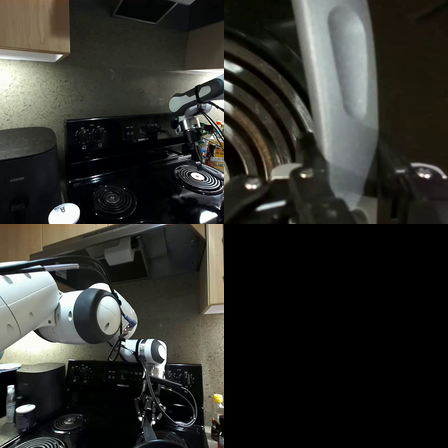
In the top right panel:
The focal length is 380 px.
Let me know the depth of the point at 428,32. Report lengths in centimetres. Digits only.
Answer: 31.9
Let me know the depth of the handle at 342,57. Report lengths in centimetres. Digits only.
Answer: 17.0
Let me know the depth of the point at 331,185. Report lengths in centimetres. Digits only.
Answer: 15.5
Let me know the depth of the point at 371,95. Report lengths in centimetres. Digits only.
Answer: 17.4
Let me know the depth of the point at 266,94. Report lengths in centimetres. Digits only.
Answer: 23.4
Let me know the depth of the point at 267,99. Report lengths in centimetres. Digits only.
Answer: 23.4
